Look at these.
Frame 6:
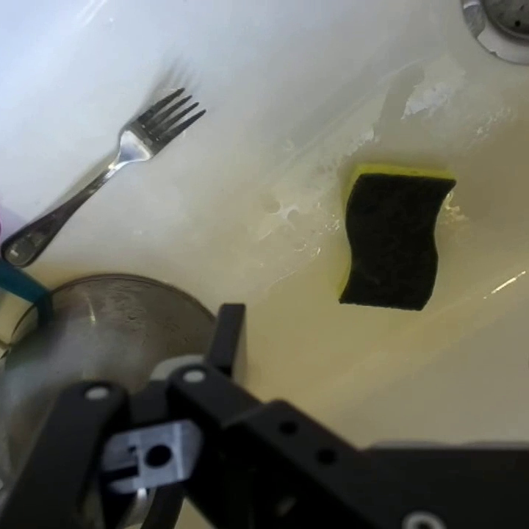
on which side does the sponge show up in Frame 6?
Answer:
right
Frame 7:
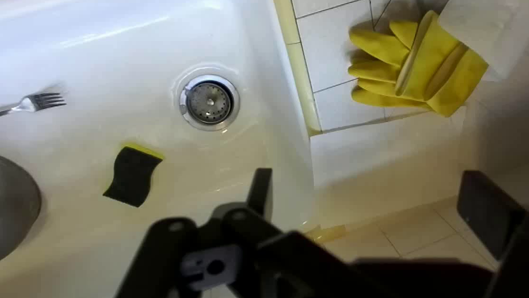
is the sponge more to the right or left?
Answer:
left
